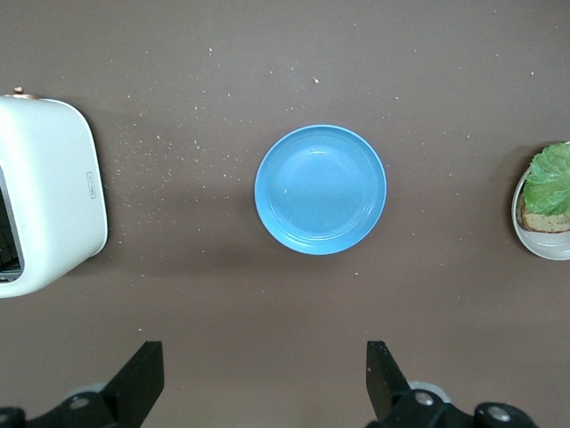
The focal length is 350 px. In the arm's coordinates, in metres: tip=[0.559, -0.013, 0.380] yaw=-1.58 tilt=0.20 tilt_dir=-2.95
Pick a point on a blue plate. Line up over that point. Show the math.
Blue plate: at (321, 177)
Spot straight below the gripper: (270, 189)
Error right in the image ≈ 0.079 m
Error up in the image ≈ 0.016 m
Image right, in the arm's axes = (cos(yaw), sin(yaw)) = (cos(-1.58), sin(-1.58)) = (-0.009, -1.000)
Image up, in the arm's axes = (-sin(yaw), cos(yaw)) = (1.000, -0.009)
Move = error right * image right + error up * image up = 0.079 * (-0.009, -1.000) + 0.016 * (1.000, -0.009) = (0.015, -0.079) m
Target = tip + move = (0.559, -0.013) + (0.015, -0.079) = (0.574, -0.092) m
Distance to move = sqrt(0.015^2 + (-0.079)^2) = 0.080 m
Lined up to begin with (within 0.02 m)? 0.080 >= 0.02, so no
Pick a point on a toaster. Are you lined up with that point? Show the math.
Toaster: at (52, 204)
Spot straight below the gripper: (270, 189)
Error right in the image ≈ -0.248 m
Error up in the image ≈ 0.016 m (measured in the arm's xy plane; from this camera angle, the point appears below the landing spot)
Image right, in the arm's axes = (cos(yaw), sin(yaw)) = (cos(-1.58), sin(-1.58)) = (-0.009, -1.000)
Image up, in the arm's axes = (-sin(yaw), cos(yaw)) = (1.000, -0.009)
Move = error right * image right + error up * image up = -0.248 * (-0.009, -1.000) + 0.016 * (1.000, -0.009) = (0.018, 0.248) m
Target = tip + move = (0.559, -0.013) + (0.018, 0.248) = (0.577, 0.235) m
Distance to move = sqrt(0.018^2 + 0.248^2) = 0.249 m
Lined up (within 0.02 m)? 0.249 >= 0.02, so no
